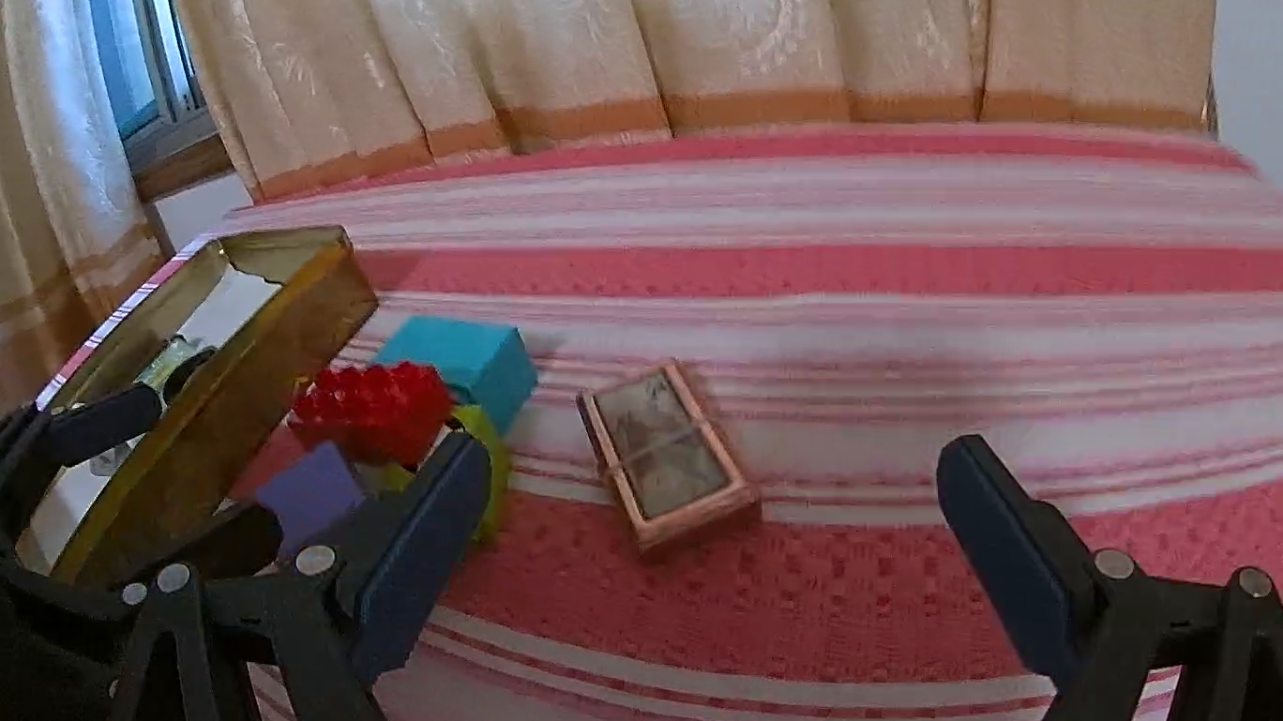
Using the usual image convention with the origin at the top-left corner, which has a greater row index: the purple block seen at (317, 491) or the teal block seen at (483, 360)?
the purple block
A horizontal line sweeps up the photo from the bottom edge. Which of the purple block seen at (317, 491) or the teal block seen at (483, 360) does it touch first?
the purple block
